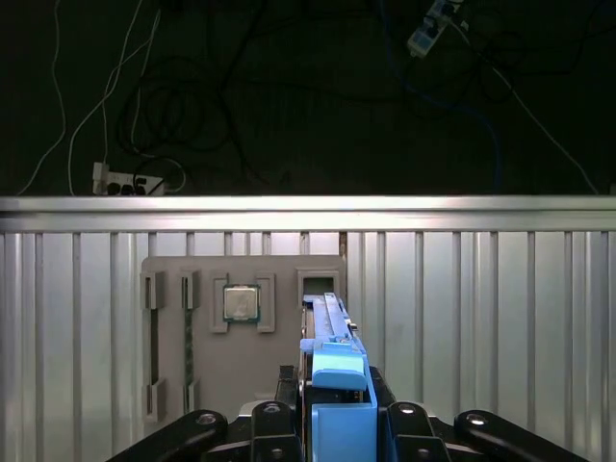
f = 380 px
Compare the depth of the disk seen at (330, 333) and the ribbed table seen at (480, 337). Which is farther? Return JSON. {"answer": "ribbed table"}
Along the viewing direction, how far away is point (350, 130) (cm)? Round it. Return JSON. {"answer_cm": 122}
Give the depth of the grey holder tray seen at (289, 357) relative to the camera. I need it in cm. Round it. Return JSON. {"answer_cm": 38}
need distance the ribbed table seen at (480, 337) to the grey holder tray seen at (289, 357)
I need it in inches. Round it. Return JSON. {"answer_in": 8}
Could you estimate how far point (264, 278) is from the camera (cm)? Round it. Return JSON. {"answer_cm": 38}
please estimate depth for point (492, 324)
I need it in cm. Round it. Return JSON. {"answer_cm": 40}
